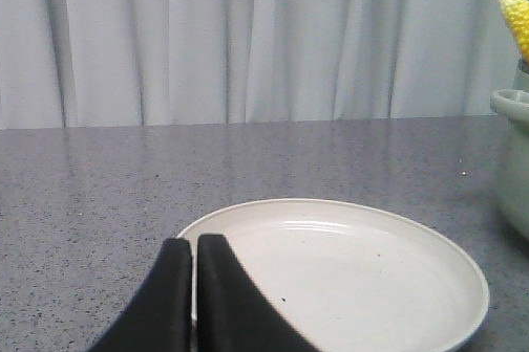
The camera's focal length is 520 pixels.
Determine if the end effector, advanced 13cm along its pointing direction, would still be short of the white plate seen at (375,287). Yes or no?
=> yes
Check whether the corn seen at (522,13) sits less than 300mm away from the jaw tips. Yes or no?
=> no
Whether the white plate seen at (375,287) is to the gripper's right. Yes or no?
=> yes
